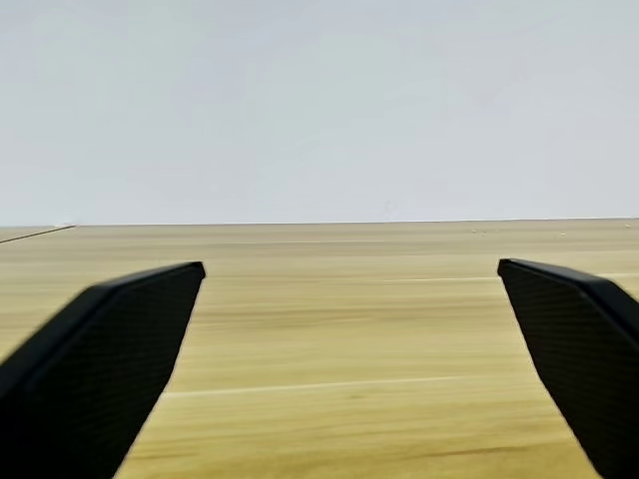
[request] How far is the plain pale wall at (319, 100) from where the picture was taken?
[A] 160 mm
[B] 392 mm
[C] 613 mm
[D] 250 mm
[reply] [C]
[request] How much distance separates the camera from the spot at (267, 100)?
[A] 1027 mm
[B] 606 mm
[reply] [B]
[request] Is the separation between the spot at (174, 284) and the camera under 33 mm?
[A] Yes
[B] No
[reply] [B]
[request] How far away does the spot at (284, 125) sit from the point where this was shot?
[A] 134 mm
[B] 622 mm
[C] 1341 mm
[D] 288 mm
[reply] [B]
[request] the spot at (349, 321) vs the spot at (152, 193), which is further away
[A] the spot at (152, 193)
[B] the spot at (349, 321)
[reply] [A]
